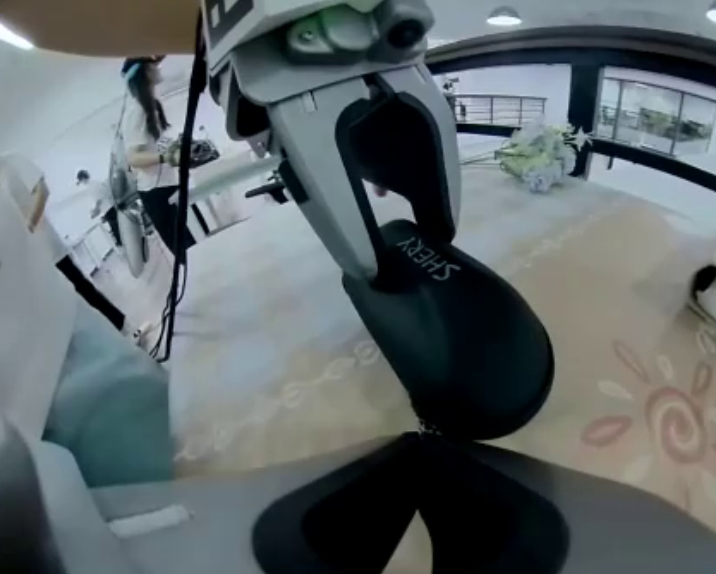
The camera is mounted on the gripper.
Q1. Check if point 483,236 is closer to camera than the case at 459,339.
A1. No.

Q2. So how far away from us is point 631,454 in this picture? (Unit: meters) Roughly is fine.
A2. Approx. 0.06m.

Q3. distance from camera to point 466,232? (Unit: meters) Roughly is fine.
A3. Approx. 0.25m.

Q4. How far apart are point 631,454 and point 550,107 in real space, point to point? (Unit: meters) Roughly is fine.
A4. Approx. 6.25m.

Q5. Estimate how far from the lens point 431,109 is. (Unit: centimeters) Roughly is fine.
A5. Approx. 13cm.

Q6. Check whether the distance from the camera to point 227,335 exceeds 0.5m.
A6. No.

